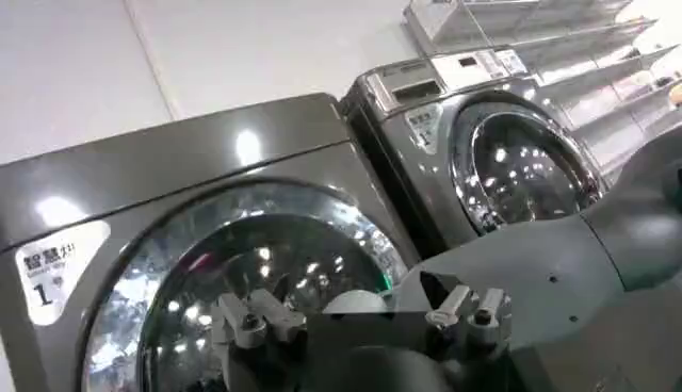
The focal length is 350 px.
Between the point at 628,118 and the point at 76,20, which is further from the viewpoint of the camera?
the point at 628,118

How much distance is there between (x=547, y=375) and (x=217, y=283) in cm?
69.5

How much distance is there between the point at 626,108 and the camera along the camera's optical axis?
11.211ft

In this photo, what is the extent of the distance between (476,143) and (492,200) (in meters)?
0.17

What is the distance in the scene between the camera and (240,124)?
2.323 ft

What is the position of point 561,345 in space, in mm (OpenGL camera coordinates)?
(500, -335, -783)

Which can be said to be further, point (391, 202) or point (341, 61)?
point (341, 61)

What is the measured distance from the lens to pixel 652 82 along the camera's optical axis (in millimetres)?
3722

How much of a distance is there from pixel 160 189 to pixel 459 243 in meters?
0.63

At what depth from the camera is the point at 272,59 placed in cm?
193.9

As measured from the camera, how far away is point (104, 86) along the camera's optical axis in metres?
1.51

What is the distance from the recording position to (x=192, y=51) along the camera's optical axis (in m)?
1.76

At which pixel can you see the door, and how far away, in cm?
(213, 277), 58.3 cm

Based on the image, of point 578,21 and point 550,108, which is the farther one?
point 578,21

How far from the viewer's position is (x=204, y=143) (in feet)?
2.17

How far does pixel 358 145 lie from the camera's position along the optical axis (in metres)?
0.82

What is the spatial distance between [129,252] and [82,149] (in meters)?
0.20

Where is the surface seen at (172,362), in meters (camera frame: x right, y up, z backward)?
(-0.250, -0.250, -0.524)
